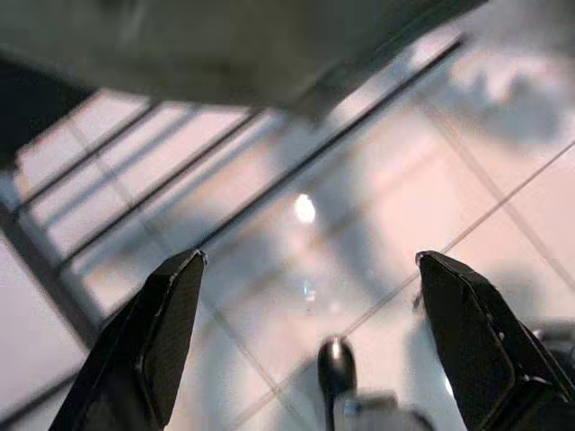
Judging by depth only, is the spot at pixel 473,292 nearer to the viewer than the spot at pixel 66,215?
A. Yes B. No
A
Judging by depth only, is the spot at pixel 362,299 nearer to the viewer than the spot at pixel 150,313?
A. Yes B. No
B
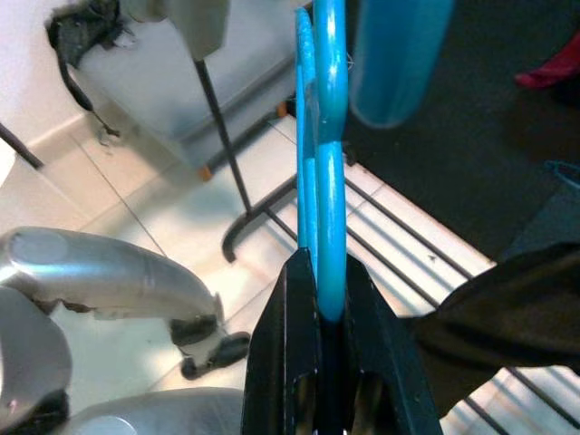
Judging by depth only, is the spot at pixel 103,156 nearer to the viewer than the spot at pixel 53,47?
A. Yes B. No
B
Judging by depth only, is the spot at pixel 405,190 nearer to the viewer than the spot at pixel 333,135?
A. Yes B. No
B
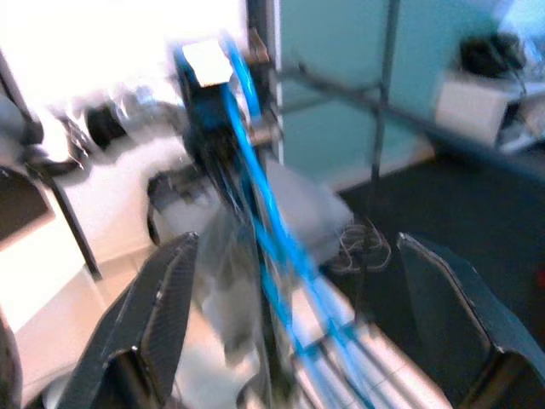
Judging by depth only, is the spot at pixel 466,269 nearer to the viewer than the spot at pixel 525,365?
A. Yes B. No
B
